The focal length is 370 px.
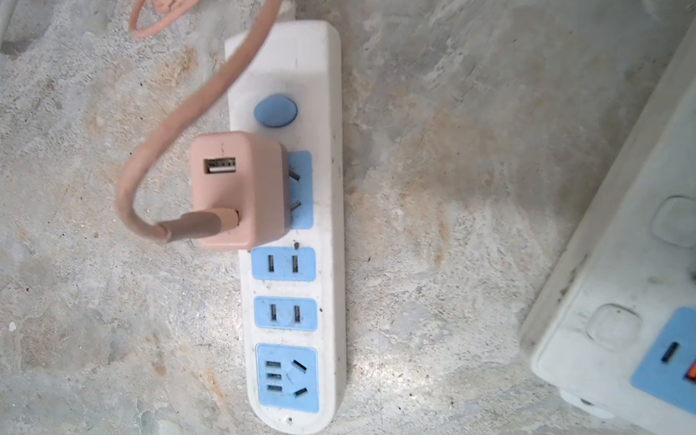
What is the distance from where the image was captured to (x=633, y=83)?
17.8cm

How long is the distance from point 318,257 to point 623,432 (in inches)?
6.67

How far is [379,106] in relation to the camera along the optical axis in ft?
0.650

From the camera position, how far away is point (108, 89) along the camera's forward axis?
8.90 inches

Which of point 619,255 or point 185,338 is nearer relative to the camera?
point 619,255

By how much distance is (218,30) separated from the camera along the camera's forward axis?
210 millimetres

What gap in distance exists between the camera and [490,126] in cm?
19.0

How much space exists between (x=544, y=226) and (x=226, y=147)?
15.0 centimetres

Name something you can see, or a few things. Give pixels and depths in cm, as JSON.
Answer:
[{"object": "pink adapter", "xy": [238, 188], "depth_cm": 13.5}, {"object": "power strip", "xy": [330, 270], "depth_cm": 18.1}]

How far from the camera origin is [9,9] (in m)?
0.225

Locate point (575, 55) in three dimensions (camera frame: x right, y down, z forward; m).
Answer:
(0.097, -0.065, 0.181)

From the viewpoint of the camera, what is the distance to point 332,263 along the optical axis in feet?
0.597

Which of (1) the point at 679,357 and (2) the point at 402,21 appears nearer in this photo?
(1) the point at 679,357

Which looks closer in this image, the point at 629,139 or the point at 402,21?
the point at 629,139

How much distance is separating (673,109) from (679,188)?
2.7cm

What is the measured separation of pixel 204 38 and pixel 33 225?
7.17 inches

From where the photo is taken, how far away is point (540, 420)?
0.198 m

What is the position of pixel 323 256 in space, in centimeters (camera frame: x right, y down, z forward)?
(-1.3, 1.9, 18.1)
